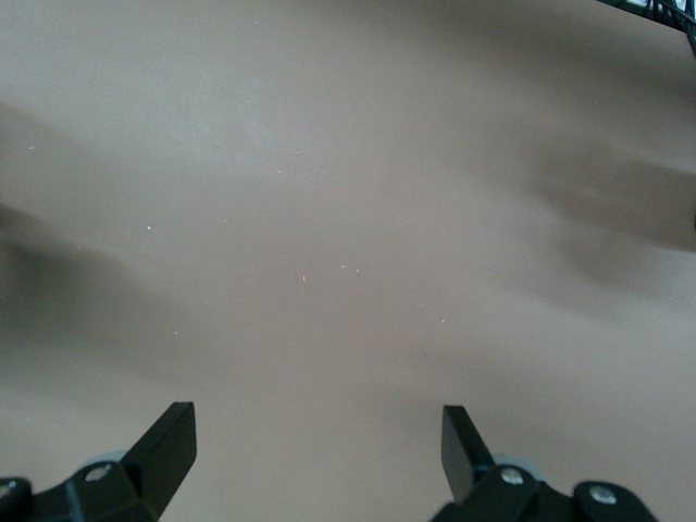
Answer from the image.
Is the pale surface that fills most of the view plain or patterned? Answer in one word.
Plain
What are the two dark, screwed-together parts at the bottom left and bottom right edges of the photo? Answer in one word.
Gripper
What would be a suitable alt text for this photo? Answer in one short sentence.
Two black gripper fingers reach in over a plain, greyish surface dotted with tiny white specks.
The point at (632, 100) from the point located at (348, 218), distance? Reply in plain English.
Around 38.8 cm, point to point.
